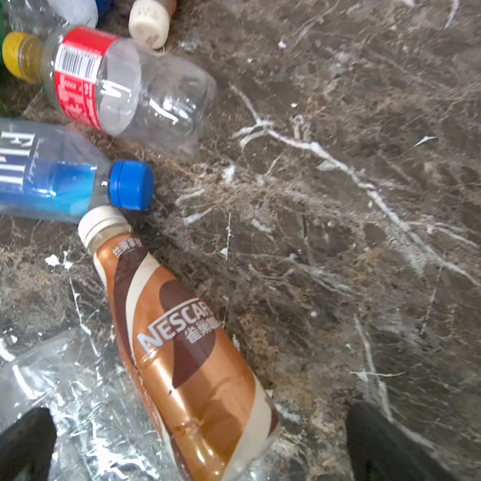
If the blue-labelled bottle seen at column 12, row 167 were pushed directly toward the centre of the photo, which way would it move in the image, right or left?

Right

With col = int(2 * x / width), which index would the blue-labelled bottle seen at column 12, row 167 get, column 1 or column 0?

Column 0

